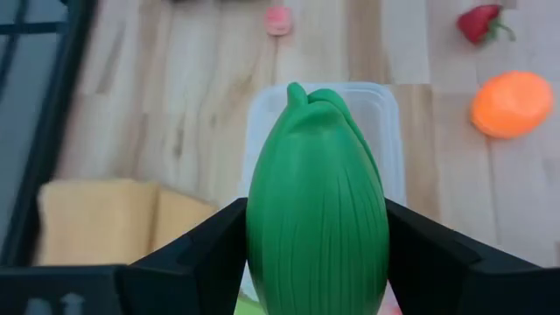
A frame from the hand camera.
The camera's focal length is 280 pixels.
Q: Which sideways direction is away from the red strawberry near (479, 23) for the gripper, left or right?
A: Left
Q: Which is it for the green pod to reach the red strawberry near (479, 23): farther from the camera, or closer to it?
A: Farther
Q: When the red strawberry near (479, 23) is moved to the green pod, does it go right or left in the photo?
A: Left
Q: Which way in the image, up or down, should the robot move the red strawberry near (479, 23) to put it at the green pod?
A: Down
